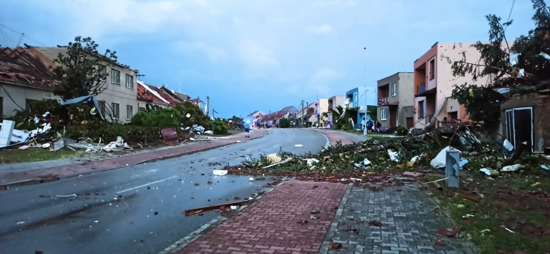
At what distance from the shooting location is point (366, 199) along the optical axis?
8.46 m

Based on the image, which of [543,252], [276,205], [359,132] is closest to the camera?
[543,252]

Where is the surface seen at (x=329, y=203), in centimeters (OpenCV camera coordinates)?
(112, 158, 801)

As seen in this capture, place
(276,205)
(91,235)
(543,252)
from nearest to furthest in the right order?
(543,252) < (91,235) < (276,205)

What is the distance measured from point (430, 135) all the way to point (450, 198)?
811 centimetres

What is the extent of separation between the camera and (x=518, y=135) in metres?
14.7

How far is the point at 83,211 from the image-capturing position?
7.56 m

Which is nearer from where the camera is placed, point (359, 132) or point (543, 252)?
point (543, 252)

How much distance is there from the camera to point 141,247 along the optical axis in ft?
17.5

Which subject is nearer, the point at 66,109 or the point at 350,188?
the point at 350,188

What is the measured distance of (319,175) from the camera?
12329mm

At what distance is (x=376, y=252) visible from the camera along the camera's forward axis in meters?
4.94

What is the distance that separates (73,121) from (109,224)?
18.1 m

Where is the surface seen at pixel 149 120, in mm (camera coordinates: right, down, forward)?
(-9114, -453, 28266)

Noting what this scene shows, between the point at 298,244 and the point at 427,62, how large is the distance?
32.3 meters

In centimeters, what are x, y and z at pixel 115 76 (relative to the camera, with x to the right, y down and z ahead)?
(-1329, -418, 3244)

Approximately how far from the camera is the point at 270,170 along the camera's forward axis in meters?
13.5

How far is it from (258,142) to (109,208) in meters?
24.1

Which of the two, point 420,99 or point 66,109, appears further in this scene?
point 420,99

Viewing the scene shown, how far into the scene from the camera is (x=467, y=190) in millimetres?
9047

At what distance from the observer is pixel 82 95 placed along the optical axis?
24110 mm

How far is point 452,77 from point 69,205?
29.9 m

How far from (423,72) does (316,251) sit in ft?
120
